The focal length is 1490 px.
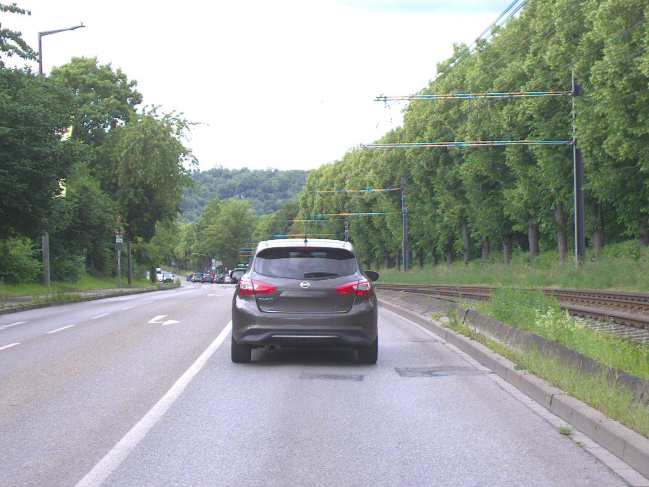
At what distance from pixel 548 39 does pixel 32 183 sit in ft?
93.4

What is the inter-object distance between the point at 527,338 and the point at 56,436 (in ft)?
30.5

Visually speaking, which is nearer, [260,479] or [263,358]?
[260,479]

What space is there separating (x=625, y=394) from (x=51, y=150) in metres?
36.7

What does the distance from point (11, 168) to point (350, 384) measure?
3259 cm

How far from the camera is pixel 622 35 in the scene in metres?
48.6

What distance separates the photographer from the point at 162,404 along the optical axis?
13.4 m

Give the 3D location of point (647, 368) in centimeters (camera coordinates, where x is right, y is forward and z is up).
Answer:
(284, 1305, -108)

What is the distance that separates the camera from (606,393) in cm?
1217

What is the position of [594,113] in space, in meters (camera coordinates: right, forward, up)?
(10.49, 57.78, 5.02)

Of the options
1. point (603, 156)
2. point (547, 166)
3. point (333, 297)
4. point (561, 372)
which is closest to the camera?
point (561, 372)

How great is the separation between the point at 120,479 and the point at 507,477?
2424 mm

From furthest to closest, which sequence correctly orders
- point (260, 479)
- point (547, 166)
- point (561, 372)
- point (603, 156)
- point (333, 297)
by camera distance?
point (547, 166), point (603, 156), point (333, 297), point (561, 372), point (260, 479)

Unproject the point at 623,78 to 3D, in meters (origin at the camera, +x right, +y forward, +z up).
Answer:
(10.05, 50.07, 5.53)

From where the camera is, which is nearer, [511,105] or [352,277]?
[352,277]

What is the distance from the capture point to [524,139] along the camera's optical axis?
243 feet

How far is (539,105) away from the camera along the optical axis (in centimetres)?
6576

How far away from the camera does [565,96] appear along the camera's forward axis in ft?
213

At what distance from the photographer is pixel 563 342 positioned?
1676 centimetres

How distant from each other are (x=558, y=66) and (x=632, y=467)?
56.7 m

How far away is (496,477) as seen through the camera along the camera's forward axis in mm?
9465

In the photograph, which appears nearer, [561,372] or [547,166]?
[561,372]

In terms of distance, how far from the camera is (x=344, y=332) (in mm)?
16907
